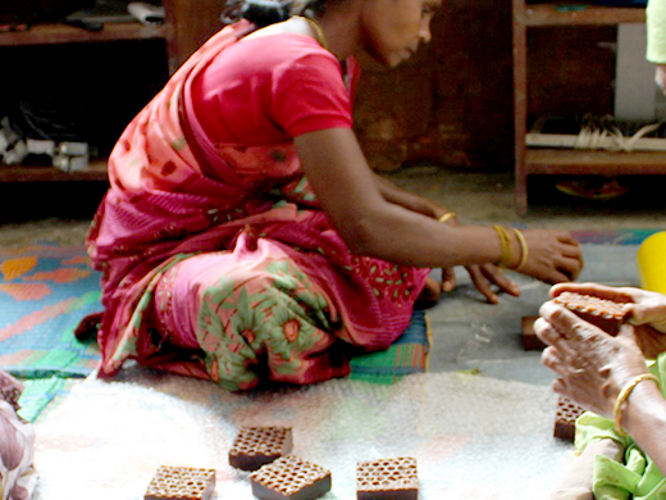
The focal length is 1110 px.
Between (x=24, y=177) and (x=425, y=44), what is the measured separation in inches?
70.8

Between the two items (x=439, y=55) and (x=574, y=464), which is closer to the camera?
(x=574, y=464)

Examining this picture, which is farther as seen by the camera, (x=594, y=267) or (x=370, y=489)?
(x=594, y=267)

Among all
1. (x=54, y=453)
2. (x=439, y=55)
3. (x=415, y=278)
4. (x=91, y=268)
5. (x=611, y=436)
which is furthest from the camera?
(x=439, y=55)

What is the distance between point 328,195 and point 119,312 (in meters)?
0.74

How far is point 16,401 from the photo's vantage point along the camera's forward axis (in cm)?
264

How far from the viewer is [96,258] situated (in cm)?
334

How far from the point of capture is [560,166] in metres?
4.28

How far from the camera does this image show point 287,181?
3227mm

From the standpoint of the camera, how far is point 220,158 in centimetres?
308

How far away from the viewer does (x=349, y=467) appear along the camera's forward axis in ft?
8.53

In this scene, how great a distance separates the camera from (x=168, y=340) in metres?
3.13

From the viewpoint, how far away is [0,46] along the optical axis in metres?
4.90

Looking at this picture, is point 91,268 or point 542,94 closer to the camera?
point 91,268

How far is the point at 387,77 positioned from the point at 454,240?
211cm

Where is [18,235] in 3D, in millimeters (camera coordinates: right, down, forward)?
(-1282, -58, 4514)

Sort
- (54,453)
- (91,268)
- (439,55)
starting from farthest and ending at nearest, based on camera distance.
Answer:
(439,55) > (91,268) > (54,453)

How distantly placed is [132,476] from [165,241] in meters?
0.87

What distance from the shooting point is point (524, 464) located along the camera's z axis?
8.36 feet

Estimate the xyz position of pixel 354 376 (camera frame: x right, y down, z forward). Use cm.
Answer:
(6, 35, 307)

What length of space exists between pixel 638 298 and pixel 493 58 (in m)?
2.96

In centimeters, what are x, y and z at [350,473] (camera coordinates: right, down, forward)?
(4, 53, 257)

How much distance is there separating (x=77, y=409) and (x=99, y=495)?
0.45m
